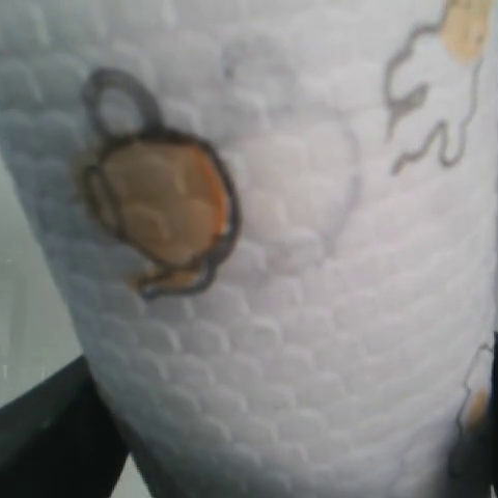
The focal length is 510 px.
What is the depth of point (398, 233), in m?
0.06
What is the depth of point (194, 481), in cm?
7.9
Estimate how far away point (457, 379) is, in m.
0.08
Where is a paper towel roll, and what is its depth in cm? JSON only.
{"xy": [308, 360], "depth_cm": 6.5}
